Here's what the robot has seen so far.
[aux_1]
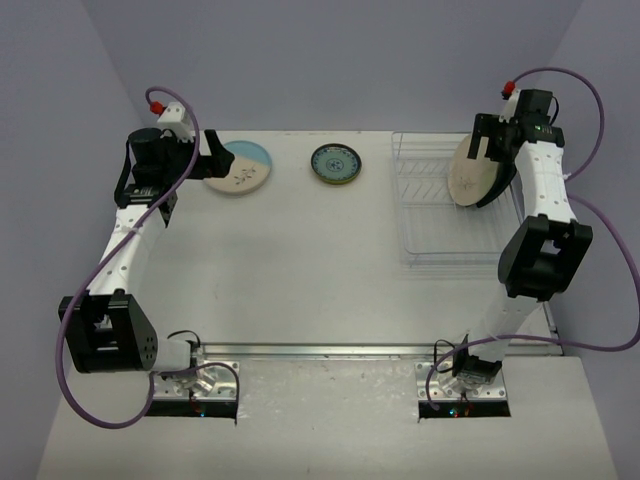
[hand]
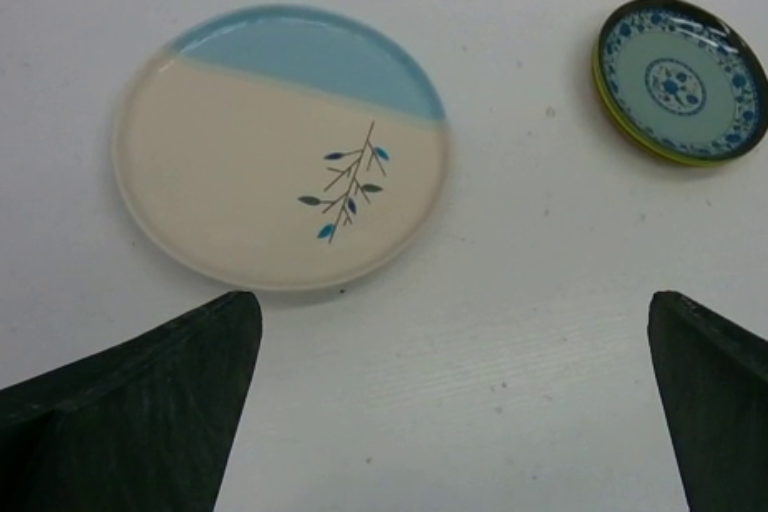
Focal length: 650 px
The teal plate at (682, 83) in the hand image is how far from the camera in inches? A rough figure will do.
20 in.
